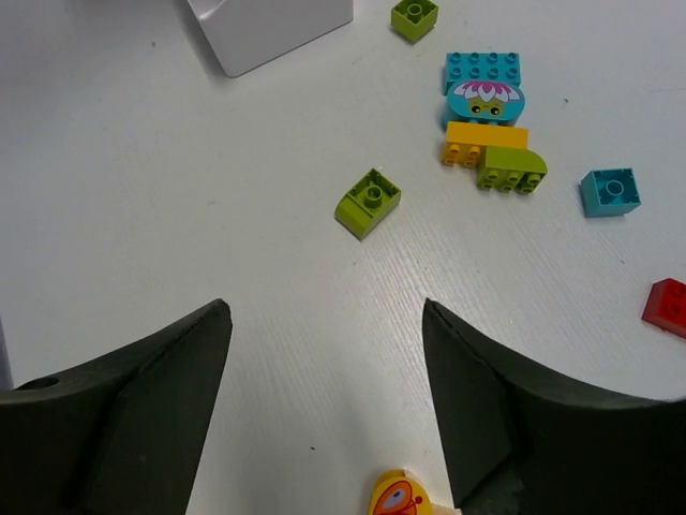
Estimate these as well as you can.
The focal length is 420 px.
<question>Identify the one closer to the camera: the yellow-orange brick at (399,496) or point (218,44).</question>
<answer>yellow-orange brick at (399,496)</answer>
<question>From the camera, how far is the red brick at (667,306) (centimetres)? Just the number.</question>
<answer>29.9</answer>
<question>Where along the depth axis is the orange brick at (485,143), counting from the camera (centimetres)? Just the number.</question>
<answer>33.4</answer>
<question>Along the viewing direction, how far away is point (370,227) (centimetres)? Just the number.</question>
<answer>34.4</answer>
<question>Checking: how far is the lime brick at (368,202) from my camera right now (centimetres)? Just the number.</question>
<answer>33.9</answer>
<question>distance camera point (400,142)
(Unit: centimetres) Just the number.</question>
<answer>37.6</answer>
